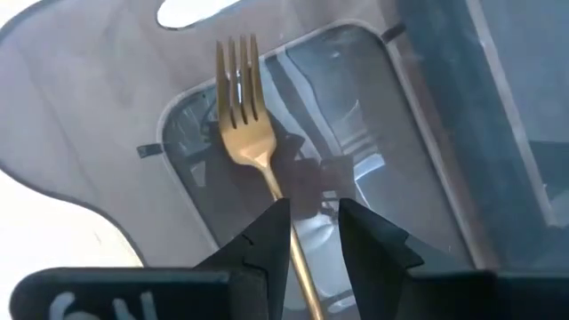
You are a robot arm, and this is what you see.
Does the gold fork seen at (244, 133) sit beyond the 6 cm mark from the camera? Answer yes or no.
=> Yes.
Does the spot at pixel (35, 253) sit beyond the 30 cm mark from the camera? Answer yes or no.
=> No.
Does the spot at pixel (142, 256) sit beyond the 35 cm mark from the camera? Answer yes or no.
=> No.
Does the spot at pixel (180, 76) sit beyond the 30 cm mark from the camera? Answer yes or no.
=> No.
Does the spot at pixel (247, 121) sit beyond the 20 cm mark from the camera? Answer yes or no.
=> No.
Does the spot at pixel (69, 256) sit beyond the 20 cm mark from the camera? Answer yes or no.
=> No.
